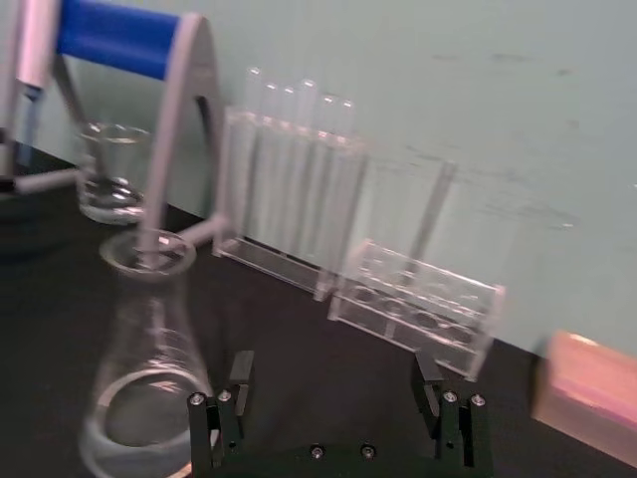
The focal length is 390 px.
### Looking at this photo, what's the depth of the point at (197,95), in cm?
43.0 centimetres

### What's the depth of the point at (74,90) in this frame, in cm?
57.8 centimetres

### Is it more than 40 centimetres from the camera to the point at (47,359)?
no

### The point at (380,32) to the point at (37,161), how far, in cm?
62.6 centimetres

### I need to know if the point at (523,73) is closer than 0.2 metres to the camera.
no

